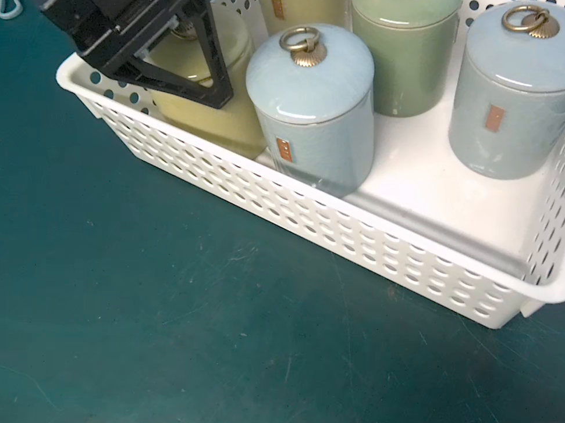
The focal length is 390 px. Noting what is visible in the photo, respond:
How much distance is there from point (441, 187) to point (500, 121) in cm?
6.6

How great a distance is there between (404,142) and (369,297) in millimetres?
132

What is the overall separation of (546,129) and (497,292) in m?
0.122

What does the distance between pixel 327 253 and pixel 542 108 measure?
0.165 m

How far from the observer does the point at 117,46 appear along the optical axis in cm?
22.3

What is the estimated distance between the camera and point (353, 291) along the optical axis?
265 mm

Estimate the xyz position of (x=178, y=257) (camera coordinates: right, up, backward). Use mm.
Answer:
(-75, -32, -306)

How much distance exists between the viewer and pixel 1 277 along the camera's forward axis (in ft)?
1.065

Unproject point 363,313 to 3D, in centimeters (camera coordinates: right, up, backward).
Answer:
(5.6, -6.4, -25.6)

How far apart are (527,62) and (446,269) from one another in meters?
0.131

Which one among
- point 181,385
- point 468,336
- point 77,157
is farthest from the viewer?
point 77,157

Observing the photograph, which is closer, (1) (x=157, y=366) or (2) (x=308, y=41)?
(2) (x=308, y=41)

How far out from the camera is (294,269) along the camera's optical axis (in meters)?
0.283

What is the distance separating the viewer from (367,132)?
27.0 centimetres

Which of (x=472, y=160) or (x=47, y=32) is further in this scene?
(x=47, y=32)

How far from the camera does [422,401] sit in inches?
8.70

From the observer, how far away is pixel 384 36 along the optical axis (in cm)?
27.7

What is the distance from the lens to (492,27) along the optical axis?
24.0 centimetres

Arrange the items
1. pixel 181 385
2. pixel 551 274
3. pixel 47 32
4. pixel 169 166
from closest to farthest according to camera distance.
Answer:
pixel 551 274, pixel 181 385, pixel 169 166, pixel 47 32

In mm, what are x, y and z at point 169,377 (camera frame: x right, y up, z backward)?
(-71, -100, -260)

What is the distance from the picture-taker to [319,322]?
0.259 metres

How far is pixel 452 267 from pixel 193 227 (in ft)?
0.657

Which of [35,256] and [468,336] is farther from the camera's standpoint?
[35,256]
